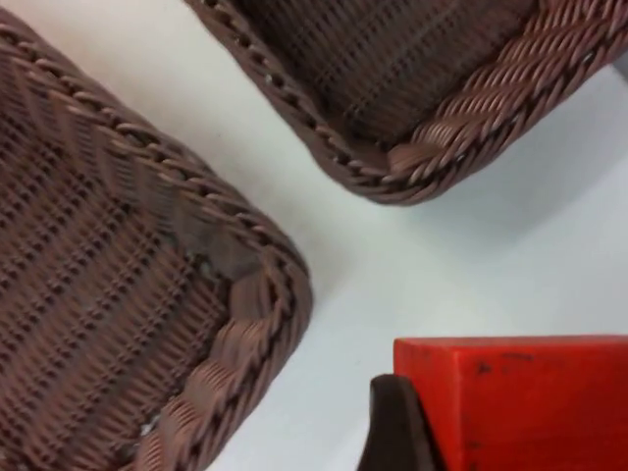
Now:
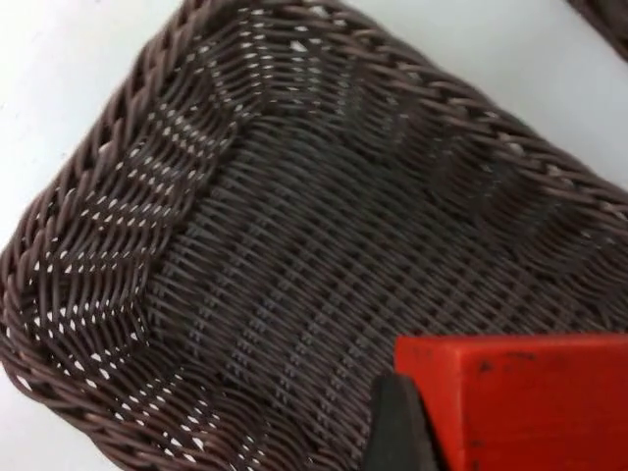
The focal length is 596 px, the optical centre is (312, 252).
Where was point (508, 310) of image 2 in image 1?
[95, 233]
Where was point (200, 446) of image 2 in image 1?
out of view
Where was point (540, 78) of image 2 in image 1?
[162, 39]
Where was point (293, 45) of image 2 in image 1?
out of view
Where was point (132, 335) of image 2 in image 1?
out of view
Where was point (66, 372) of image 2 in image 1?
out of view
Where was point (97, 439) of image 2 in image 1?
out of view
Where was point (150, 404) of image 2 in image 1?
out of view
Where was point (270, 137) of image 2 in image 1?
out of view
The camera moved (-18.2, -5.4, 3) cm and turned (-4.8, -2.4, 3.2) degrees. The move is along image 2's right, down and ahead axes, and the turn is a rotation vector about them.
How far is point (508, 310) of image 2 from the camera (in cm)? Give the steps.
In image 1: (95, 233)
Lens distortion: small
Corrected for the turn = (95, 233) rotated by (4.8, 2.4, -3.2) degrees = (120, 195)
Parallax in x = 120 − 508 = -388 px
Pixels from centre = 120 − 312 = -192 px
Depth = (focal length × move right − pixels from centre × move ahead) ÷ parallax = (596 × (-18.2) − (-192) × 3) ÷ (-388) = (-10847.2 − (-576)) ÷ (-388) = -10271.2 ÷ (-388) = 26.5 cm
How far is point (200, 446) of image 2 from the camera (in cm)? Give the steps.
In image 1: out of view, so can't triangulate
Depth by eye ≈ 23.9 cm
